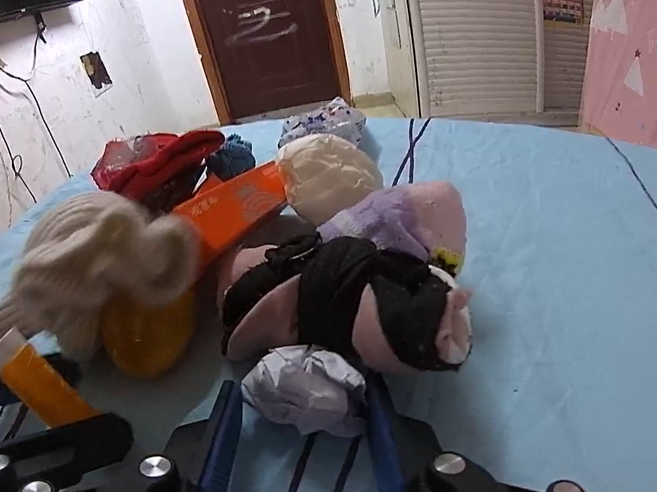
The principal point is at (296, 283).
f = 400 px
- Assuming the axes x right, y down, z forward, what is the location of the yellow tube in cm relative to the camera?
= (-8.1, 2.7, 10.5)
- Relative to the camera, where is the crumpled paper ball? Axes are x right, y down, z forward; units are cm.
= (0.1, 2.6, 10.7)
